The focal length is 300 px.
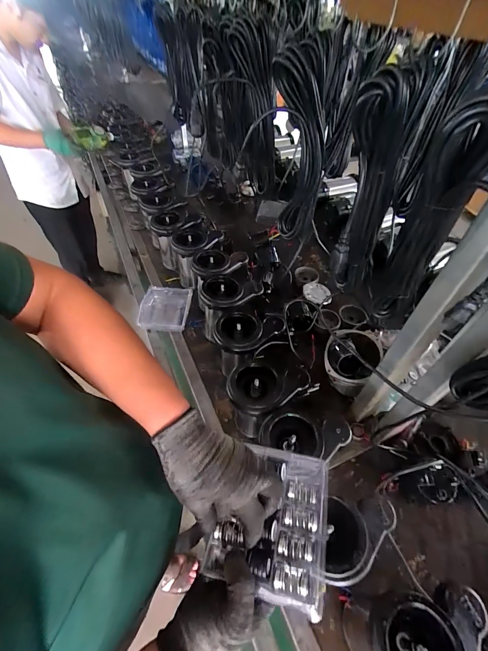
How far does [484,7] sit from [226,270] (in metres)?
0.651

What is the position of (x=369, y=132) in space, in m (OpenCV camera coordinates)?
(0.159, -0.244, 0.381)

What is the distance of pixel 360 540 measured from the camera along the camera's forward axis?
44.9cm

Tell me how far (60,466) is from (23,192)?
166.9cm

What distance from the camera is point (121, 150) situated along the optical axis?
1.407 m

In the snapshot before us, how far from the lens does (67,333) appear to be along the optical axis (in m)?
0.365

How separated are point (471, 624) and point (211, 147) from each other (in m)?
1.238

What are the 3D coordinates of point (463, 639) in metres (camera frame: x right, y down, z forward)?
(0.282, 0.404, 0.387)

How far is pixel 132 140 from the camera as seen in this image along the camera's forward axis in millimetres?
1545

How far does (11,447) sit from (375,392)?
0.622 metres

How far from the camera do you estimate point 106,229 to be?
7.910 feet

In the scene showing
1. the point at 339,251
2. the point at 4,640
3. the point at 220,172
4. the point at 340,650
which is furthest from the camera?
the point at 220,172

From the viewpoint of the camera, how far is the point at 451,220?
14.23 inches

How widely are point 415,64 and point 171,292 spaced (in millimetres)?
822

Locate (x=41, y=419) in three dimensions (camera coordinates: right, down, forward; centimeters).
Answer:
(-17.9, 8.3, 26.6)

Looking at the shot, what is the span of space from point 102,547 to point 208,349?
0.643 m

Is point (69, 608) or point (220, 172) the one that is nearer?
point (69, 608)

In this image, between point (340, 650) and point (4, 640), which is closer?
point (4, 640)

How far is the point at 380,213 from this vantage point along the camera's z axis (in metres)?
0.473

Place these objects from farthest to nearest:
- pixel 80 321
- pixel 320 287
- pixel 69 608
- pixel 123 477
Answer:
pixel 320 287, pixel 80 321, pixel 123 477, pixel 69 608

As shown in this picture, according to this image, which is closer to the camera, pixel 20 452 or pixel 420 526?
pixel 20 452

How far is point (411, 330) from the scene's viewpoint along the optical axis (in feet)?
1.672

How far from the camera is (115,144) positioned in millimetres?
1437
